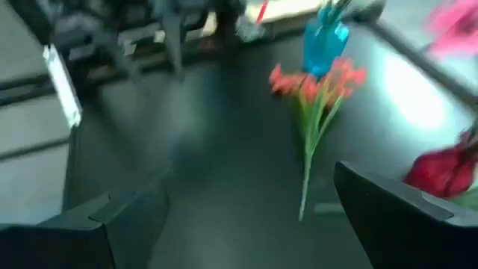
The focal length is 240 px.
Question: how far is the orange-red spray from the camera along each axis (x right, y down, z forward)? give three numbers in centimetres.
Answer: (14.9, -5.7, 44.9)

